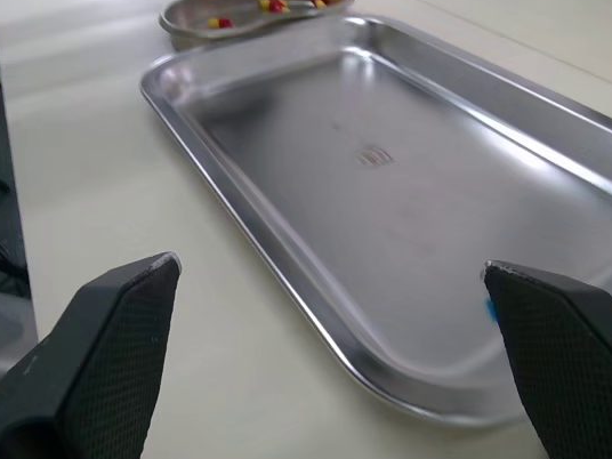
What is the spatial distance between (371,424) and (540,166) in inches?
7.19

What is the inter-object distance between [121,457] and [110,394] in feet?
0.038

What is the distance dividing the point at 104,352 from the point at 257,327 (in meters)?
0.126

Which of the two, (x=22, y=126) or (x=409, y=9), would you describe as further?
(x=409, y=9)

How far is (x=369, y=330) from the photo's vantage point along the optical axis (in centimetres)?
18.0

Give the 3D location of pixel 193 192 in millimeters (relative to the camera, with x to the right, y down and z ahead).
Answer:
(-64, -21, 252)

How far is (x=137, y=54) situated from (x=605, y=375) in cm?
42.2

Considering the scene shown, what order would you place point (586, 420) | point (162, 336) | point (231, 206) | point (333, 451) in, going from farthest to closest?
point (231, 206) > point (333, 451) > point (162, 336) > point (586, 420)

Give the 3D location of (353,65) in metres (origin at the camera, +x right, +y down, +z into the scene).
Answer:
(0.038, -0.131, 0.361)

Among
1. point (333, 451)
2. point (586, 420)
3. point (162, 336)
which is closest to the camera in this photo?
point (586, 420)

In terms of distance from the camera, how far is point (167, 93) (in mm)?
301

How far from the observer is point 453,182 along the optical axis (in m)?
0.249

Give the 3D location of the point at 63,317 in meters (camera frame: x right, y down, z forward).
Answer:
(-0.037, 0.013, 0.066)

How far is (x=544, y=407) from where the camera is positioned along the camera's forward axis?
7.8 cm

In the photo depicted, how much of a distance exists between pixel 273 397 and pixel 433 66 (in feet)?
0.857

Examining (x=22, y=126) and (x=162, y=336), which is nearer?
(x=162, y=336)

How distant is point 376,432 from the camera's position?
15.3cm

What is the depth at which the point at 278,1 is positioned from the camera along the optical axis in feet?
1.468

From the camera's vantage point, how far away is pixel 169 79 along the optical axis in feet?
0.997

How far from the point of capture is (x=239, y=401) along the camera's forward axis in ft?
0.533

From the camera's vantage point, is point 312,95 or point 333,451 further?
point 312,95

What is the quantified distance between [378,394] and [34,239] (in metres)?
0.194

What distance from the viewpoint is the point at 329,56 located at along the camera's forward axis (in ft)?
1.205
